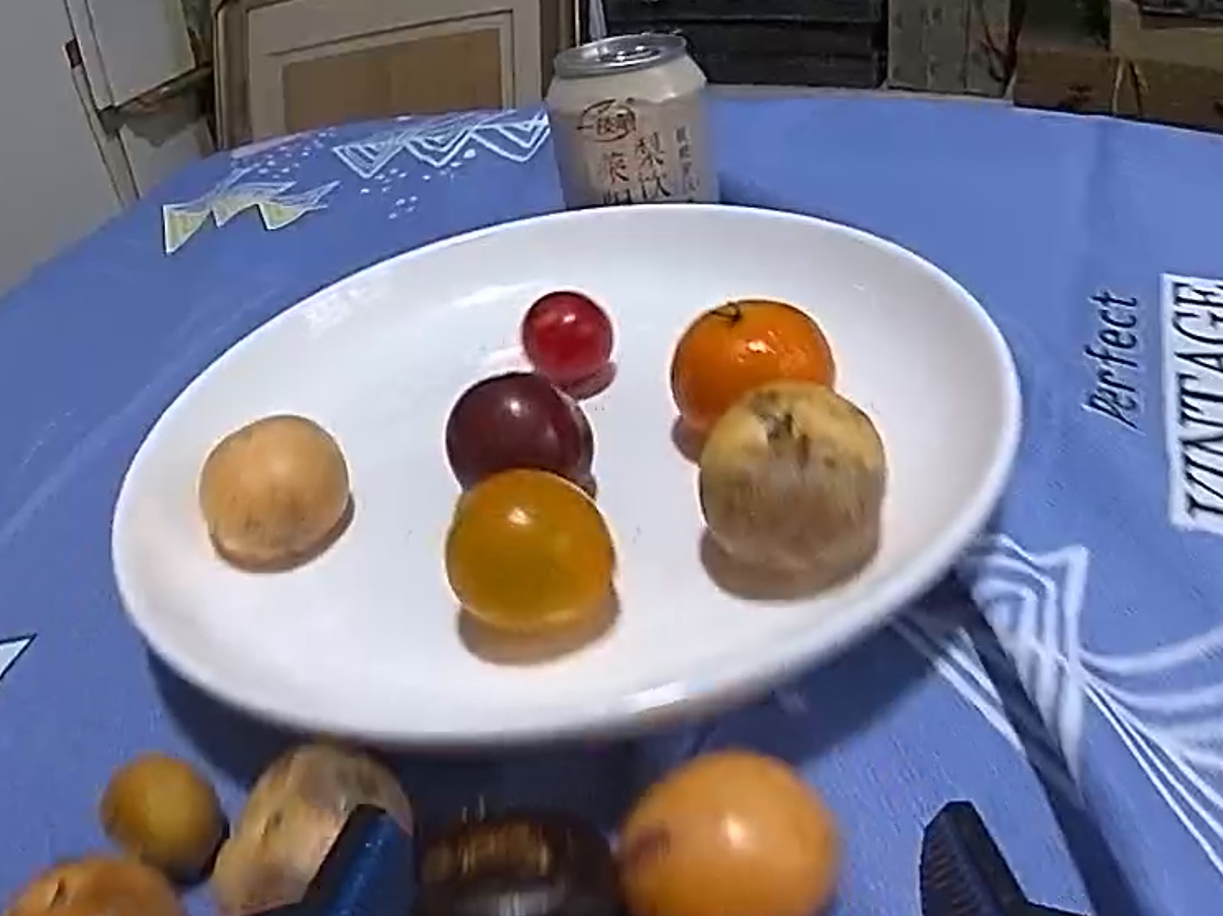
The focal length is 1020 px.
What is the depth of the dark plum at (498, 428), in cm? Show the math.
True span ≈ 3.8 cm
Edge pixels: (445, 427), (590, 431)
Apparent span = √((590 − 445)² + (431 − 427)²) = 145 px
Distance = focal length × true span / apparent span = 1020 × 3.8 / 145 = 26.7 cm
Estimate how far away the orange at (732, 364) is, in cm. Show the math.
True span ≈ 4.4 cm
Edge pixels: (671, 390), (820, 328)
Apparent span = √((820 − 671)² + (390 − 328)²) = 161 px
Distance = focal length × true span / apparent span = 1020 × 4.4 / 161 = 27.9 cm
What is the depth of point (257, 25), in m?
1.311
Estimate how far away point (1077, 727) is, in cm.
18.9
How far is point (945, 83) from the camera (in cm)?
119.2
